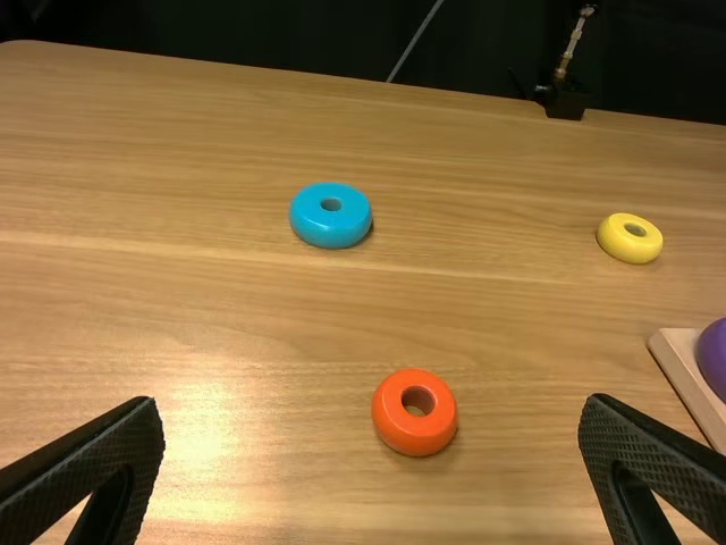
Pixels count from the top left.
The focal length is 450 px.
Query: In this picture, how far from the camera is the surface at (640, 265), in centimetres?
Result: 35.4
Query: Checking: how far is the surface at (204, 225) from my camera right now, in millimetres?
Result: 324
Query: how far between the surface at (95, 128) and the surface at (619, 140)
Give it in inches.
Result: 22.5
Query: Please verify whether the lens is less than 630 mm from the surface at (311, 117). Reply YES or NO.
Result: YES
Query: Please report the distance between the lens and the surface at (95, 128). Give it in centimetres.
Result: 40.3
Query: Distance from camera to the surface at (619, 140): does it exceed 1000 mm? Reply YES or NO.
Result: NO
